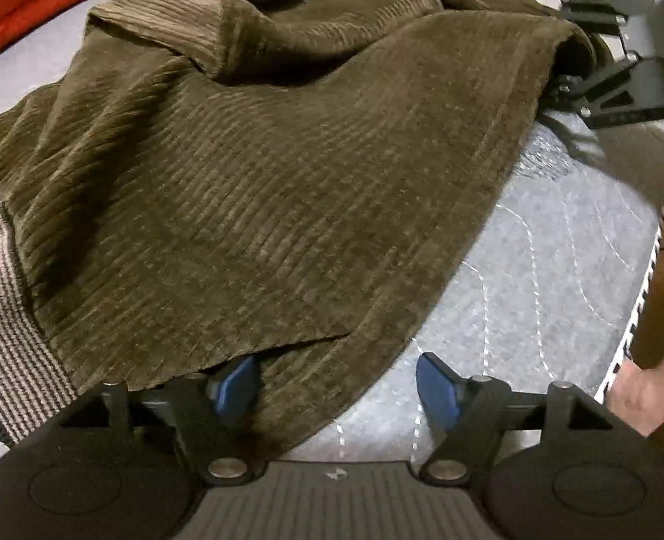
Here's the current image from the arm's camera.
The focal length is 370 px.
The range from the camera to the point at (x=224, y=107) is 8.1 in.
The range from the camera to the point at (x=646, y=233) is 8.2 in.
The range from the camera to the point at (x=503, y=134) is 8.3 in.
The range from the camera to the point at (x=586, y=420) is 2.8 in.
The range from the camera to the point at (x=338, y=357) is 6.2 in.
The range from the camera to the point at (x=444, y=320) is 7.0 in.
